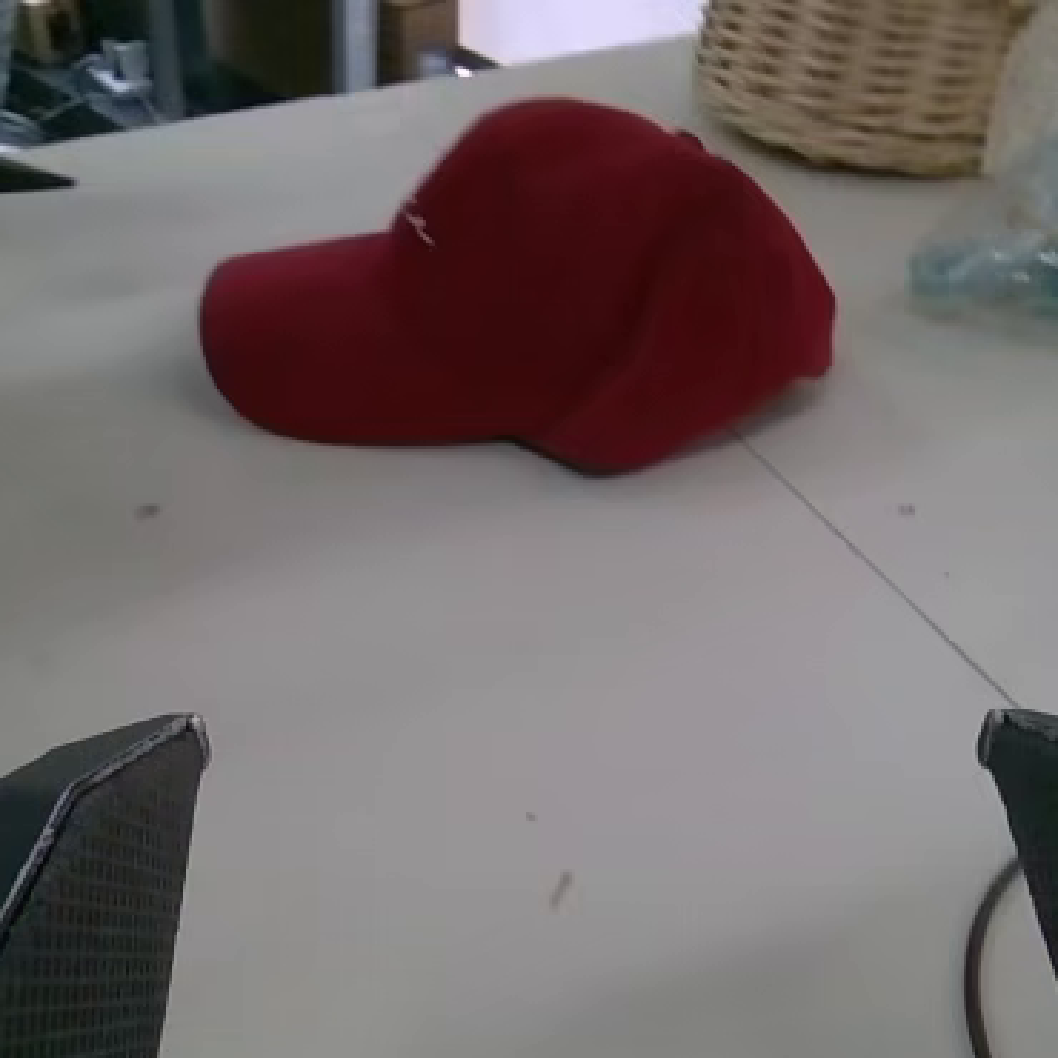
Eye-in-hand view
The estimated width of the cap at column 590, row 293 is 5.4 inches.
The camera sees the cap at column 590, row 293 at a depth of 17.0 inches.
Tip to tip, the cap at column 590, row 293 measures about 7.9 inches.
